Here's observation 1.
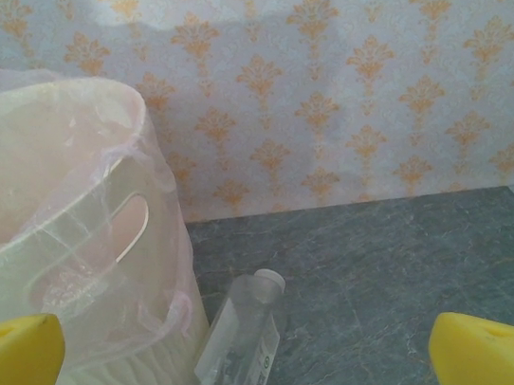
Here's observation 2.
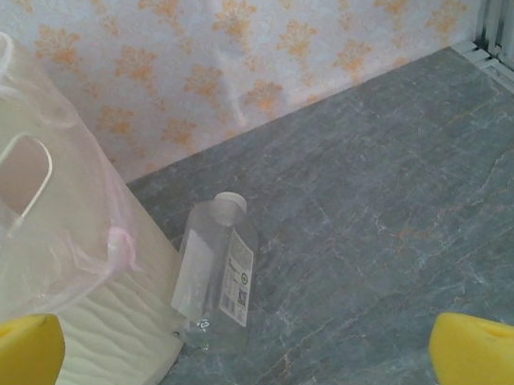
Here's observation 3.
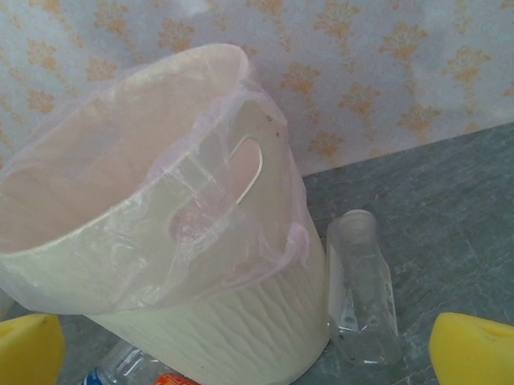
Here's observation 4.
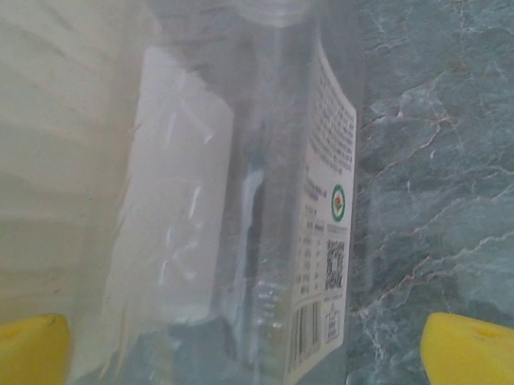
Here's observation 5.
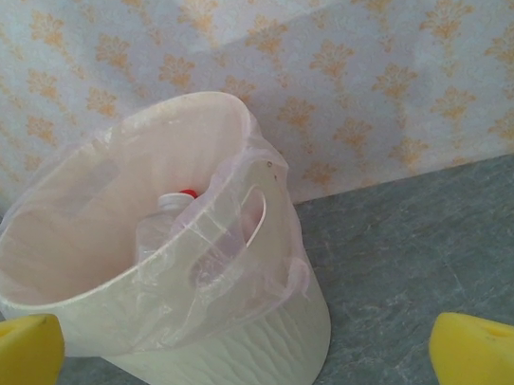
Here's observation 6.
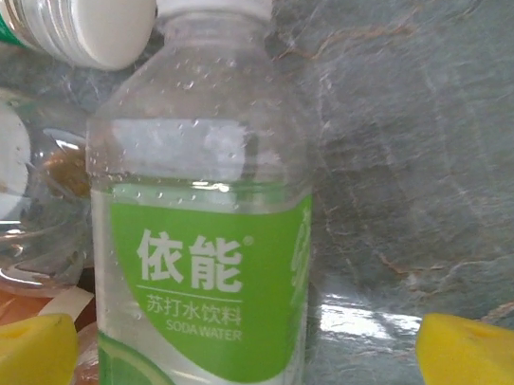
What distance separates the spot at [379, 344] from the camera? 13.0 centimetres.
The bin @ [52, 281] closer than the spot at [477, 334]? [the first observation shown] No.
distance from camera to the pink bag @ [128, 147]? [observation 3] 44.1 centimetres.
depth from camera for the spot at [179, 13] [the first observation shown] 43.5 centimetres.
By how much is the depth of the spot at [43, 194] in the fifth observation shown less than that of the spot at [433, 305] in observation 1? 6.4 centimetres.
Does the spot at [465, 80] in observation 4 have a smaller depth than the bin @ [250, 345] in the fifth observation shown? Yes.
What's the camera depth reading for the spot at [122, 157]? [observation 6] 8.3 centimetres.
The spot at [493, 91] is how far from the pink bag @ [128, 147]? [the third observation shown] 49.8 centimetres.
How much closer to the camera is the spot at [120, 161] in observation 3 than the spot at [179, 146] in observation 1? 11.0 centimetres.
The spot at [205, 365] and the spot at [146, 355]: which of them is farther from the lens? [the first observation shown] The spot at [205, 365].
